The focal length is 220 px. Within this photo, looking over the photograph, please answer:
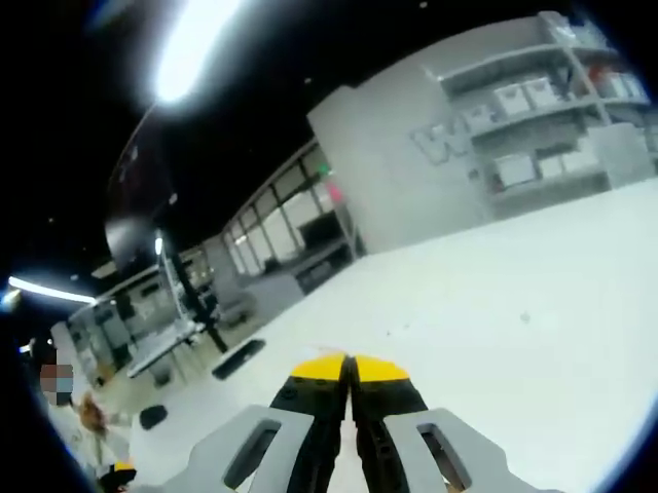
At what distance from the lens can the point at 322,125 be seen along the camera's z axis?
8.155 feet

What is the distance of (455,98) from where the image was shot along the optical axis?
1.606 metres

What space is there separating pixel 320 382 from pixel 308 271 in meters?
2.220

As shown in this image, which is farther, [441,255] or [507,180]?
[507,180]

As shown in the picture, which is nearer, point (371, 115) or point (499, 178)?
point (499, 178)

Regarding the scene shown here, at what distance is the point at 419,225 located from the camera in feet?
7.836

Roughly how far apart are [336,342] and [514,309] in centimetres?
33.0

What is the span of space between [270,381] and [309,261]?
198.5cm

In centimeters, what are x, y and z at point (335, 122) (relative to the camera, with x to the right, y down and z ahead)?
(-10.2, -169.9, 240.8)

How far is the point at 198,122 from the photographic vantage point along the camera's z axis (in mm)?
1761

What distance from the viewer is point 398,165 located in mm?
2311

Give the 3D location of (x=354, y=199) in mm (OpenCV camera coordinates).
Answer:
(130, -695, 2633)

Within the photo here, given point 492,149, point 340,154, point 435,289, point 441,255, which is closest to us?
point 435,289

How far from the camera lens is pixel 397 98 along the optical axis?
2.021 metres

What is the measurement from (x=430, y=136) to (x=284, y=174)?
2.905 meters

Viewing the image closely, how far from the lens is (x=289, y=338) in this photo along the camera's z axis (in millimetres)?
513

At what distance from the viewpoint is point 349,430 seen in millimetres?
191
